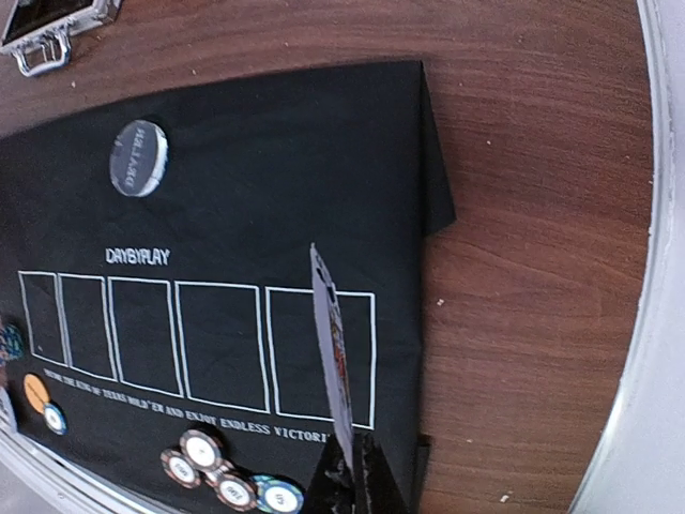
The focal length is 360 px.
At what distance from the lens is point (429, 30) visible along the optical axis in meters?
0.214

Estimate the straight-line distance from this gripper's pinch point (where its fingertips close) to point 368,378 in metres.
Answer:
0.133

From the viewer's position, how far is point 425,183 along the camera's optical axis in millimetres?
206

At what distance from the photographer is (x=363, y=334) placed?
0.718 feet

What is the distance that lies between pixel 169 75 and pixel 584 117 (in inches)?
12.35

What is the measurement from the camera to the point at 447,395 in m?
0.227

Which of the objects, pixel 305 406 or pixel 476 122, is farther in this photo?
pixel 305 406

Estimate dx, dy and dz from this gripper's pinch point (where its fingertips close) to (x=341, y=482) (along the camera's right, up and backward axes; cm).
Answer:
(-0.3, 0.6, 2.4)

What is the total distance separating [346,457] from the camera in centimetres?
7.8

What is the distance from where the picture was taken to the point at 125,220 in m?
0.256

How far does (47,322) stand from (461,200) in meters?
0.400

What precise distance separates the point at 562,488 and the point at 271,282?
0.282 m

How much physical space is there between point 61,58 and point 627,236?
53.6cm

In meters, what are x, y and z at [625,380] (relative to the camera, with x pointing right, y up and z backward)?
(0.208, -0.094, -0.206)

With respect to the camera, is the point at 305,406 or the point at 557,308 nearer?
the point at 557,308

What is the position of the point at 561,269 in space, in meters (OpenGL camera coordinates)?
(0.140, -0.010, -0.210)

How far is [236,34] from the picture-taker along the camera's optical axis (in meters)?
0.236

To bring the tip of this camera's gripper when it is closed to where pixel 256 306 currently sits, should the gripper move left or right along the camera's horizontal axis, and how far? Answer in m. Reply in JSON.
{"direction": "left", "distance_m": 0.063}

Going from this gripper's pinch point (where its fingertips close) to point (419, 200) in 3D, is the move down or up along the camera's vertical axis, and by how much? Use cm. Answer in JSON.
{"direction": "up", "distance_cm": 8.6}

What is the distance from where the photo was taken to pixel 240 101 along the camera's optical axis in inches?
9.21

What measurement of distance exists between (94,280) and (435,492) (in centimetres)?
33.2

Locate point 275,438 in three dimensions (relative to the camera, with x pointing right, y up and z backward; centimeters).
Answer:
(-5.4, -13.8, -24.6)

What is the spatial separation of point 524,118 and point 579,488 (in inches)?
11.50

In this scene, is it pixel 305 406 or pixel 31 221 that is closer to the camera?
pixel 305 406

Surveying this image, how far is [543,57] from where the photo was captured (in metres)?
0.202
